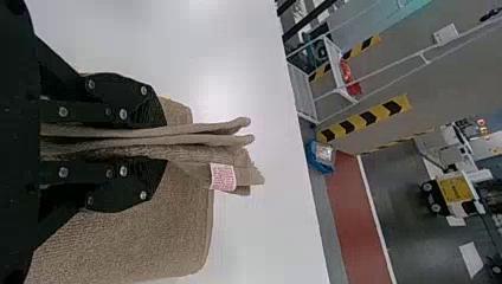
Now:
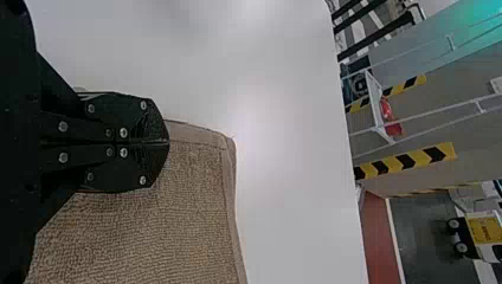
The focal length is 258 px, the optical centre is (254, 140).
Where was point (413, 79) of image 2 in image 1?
[369, 40]
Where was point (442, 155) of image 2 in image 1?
[398, 107]
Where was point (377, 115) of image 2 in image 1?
[338, 78]
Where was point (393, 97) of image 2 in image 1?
[352, 59]
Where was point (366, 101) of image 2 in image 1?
[329, 66]
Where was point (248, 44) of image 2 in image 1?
[188, 13]
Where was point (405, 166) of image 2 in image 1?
[368, 122]
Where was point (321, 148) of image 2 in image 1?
[264, 96]
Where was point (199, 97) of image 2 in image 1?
[149, 57]
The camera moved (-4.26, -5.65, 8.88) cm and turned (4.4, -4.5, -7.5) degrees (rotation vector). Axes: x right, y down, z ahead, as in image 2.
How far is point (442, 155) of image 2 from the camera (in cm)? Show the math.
Same point in image 1: (398, 107)
Lens distortion: small
With the camera's turn undone = (398, 107) rotated by (-4.4, 4.5, 7.5) degrees = (427, 147)
Disparity in x = 427 - 442 = -15 px
Pixels from centre = 427 - 254 = 173 px
Depth = (focal length * move right - pixels from centre * move ahead) / disparity = (258 * (-4.26) - 173 * 8.88) / (-15) = (-1099.08 - 1536.24) / (-15) = -2635.32 / (-15) = 175.7 cm
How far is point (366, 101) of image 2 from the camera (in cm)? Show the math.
Same point in image 1: (329, 66)
Lens distortion: small
With the camera's turn undone = (329, 66) rotated by (-4.4, 4.5, 7.5) degrees = (358, 97)
Disparity in x = 358 - 366 = -8 px, too small to triangulate
Depth by eye ≈ 232.3 cm
